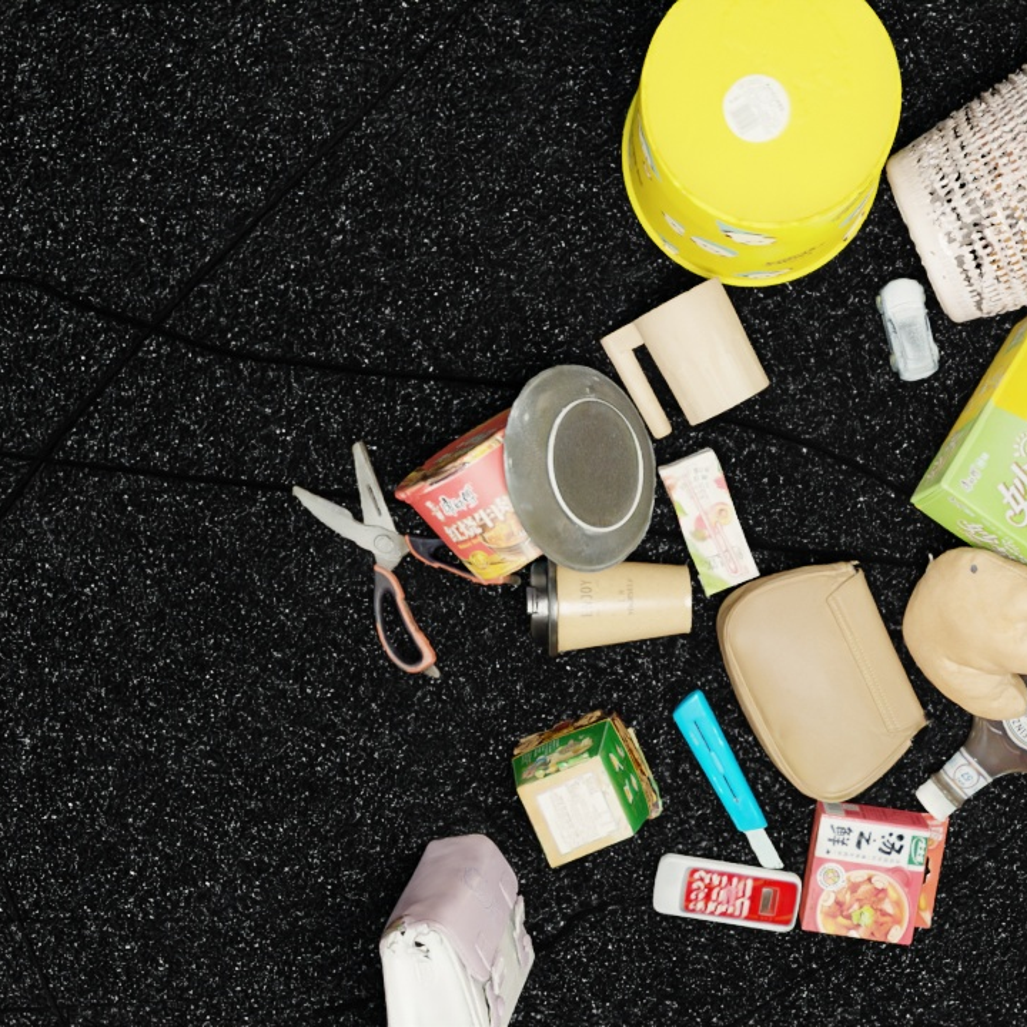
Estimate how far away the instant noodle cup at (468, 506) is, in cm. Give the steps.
Edge pixels: (447, 445), (527, 565)
Real span parallel to the image plane ~ 12.4 cm
Apparent span = sqrt((527 - 447)**2 + (565 - 445)**2) = 144 px
Focal length ~ 1310 px
Depth = focal length * real span / apparent span = 1310 * 12.4 / 144 = 112.8 cm
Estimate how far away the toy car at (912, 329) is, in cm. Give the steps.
Edge pixels: (897, 278), (920, 380)
Real span parallel to the image plane ~ 9.3 cm
Apparent span = sqrt((920 - 897)**2 + (380 - 278)**2) = 105 px
Depth = focal length * real span / apparent span = 1310 * 9.3 / 105 = 116.0 cm
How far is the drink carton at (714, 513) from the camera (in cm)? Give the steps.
Edge pixels: (686, 456), (735, 586)
Real span parallel to the image plane ~ 12.4 cm
Apparent span = sqrt((735 - 686)**2 + (586 - 456)**2) = 139 px
Depth = focal length * real span / apparent span = 1310 * 12.4 / 139 = 116.9 cm
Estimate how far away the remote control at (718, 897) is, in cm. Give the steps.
Edge pixels: (654, 881), (799, 904)
Real span parallel to the image plane ~ 13.7 cm
Apparent span = sqrt((799 - 654)**2 + (904 - 881)**2) = 147 px
Depth = focal length * real span / apparent span = 1310 * 13.7 / 147 = 122.1 cm
